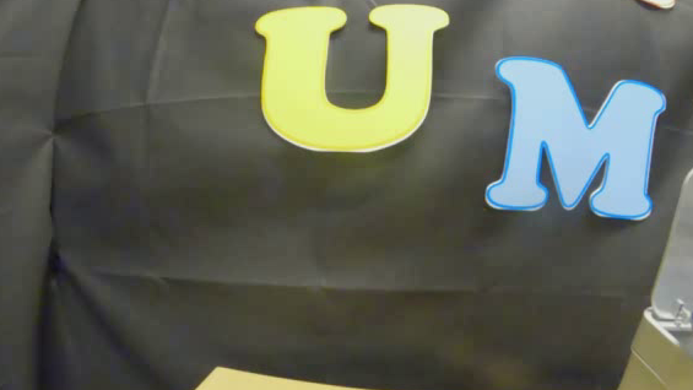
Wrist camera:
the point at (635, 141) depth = 0.627 meters
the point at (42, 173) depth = 0.736 meters
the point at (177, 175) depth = 0.726 meters
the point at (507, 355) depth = 0.667 meters
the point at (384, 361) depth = 0.691 meters
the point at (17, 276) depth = 0.643 meters
